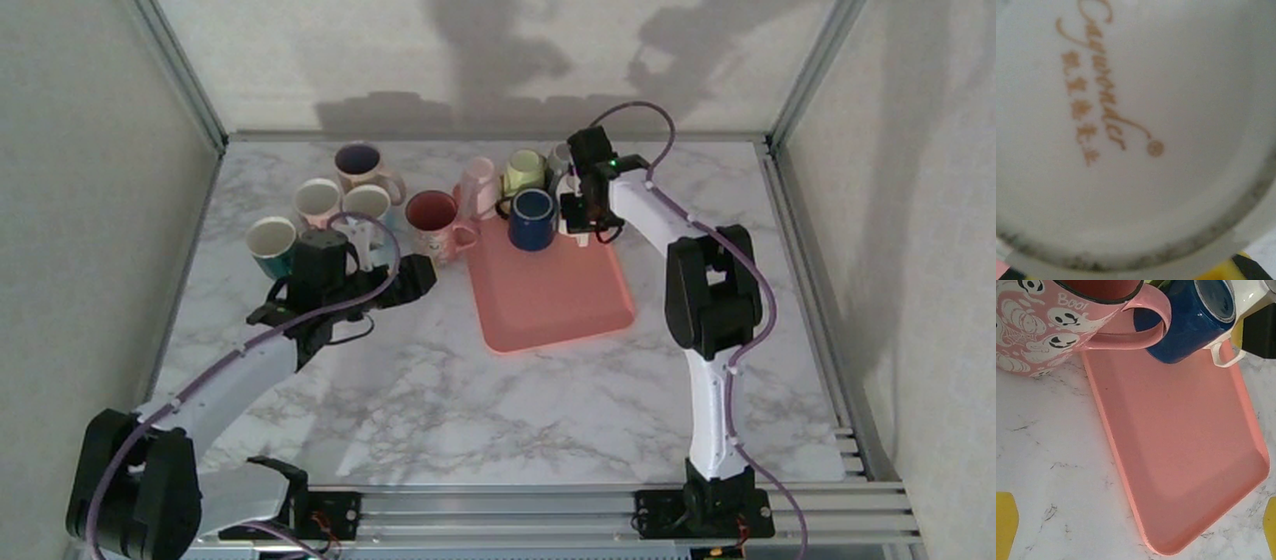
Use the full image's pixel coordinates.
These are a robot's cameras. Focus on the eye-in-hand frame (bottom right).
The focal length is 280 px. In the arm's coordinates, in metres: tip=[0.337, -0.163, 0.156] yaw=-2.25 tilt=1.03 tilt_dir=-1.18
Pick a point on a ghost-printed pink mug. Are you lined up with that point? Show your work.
Ghost-printed pink mug: at (1020, 319)
Where the gripper would land if it went straight down: (1019, 512)
Error right in the image ≈ -0.037 m
Error up in the image ≈ 0.104 m
Image right, in the arm's axes = (cos(yaw), sin(yaw)) = (cos(-2.25), sin(-2.25)) = (-0.628, -0.778)
Image up, in the arm's axes = (-sin(yaw), cos(yaw)) = (0.778, -0.628)
Move = error right × image right + error up × image up = -0.037 × (-0.628, -0.778) + 0.104 × (0.778, -0.628) = (0.104, -0.037) m
Target = tip + move = (0.337, -0.163) + (0.104, -0.037) = (0.441, -0.200) m
Distance to move = √(0.104² + (-0.037)²) = 0.110 m
Lined up (within 0.02 m)? 0.110 ≥ 0.02, so no
